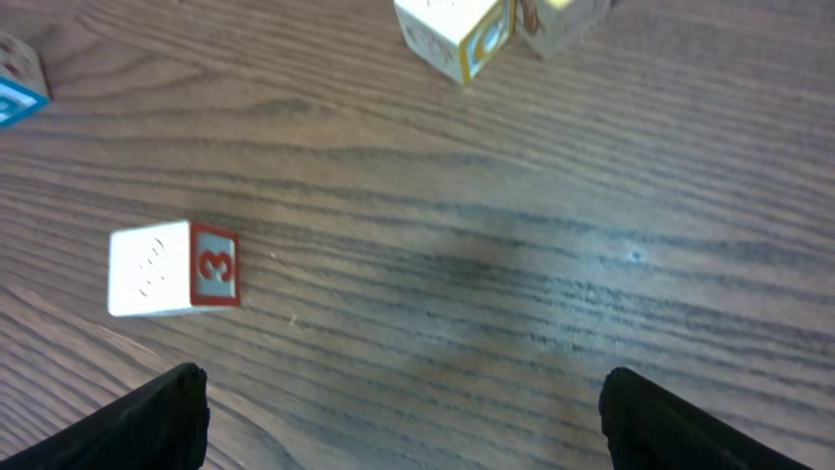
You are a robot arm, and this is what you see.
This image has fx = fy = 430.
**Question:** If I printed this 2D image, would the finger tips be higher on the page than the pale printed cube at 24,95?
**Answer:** no

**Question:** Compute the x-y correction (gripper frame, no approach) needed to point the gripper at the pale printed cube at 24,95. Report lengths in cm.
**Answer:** 17.9 centimetres left, 4.8 centimetres up

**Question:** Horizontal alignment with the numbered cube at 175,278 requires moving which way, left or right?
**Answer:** left

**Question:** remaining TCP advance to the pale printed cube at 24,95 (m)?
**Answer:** 0.128 metres

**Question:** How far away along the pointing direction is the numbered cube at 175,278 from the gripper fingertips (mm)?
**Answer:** 48 millimetres

